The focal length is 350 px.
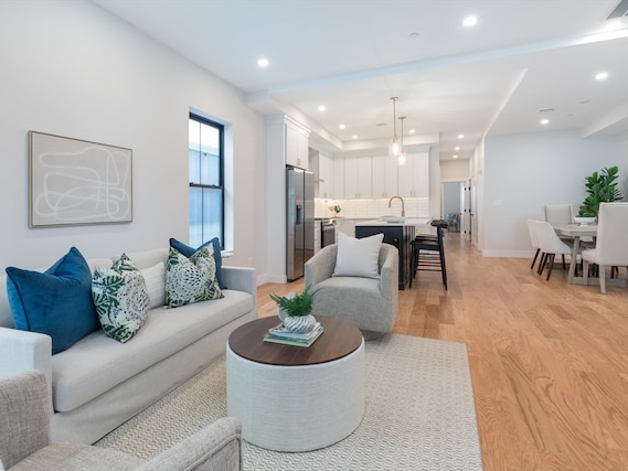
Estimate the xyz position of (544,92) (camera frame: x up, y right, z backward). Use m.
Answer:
(1.95, 3.13, -4.72)

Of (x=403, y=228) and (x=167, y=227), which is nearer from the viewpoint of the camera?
(x=167, y=227)

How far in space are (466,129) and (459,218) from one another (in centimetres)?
769

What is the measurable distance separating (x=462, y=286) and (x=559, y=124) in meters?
4.08

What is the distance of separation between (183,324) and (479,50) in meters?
3.87

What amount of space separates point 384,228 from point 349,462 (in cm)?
343

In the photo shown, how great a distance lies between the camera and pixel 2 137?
7.31ft

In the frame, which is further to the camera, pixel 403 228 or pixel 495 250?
pixel 495 250

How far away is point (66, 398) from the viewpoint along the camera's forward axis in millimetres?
1473

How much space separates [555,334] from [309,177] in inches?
164

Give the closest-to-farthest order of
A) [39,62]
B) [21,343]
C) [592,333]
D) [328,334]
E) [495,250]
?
[21,343] < [328,334] < [39,62] < [592,333] < [495,250]

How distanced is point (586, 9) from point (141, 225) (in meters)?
4.30

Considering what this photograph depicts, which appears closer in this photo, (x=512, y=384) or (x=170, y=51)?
(x=512, y=384)

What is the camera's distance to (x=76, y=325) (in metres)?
1.79

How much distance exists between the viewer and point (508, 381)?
2.22m

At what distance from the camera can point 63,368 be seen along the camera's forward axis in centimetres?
154

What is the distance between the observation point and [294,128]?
5643 millimetres

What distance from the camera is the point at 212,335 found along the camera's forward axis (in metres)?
2.44

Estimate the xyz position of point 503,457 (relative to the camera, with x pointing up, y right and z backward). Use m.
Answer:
(-0.98, 0.84, -1.54)

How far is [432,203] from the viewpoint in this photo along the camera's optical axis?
8.03 m

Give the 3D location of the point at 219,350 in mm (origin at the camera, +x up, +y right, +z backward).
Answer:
(-824, -681, -2513)

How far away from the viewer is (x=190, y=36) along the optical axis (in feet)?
11.0

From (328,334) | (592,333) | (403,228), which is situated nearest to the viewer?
(328,334)
